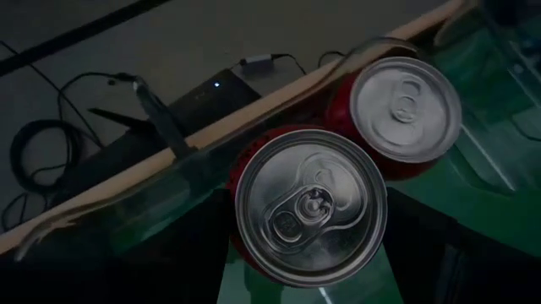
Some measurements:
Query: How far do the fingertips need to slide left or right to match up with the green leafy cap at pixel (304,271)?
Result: I'd need a view that shows the green leafy cap, and this one doesn't.
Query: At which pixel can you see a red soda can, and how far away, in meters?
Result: (311,207), 0.094 metres
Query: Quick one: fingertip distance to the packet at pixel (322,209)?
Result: The camera can't see the packet from here.
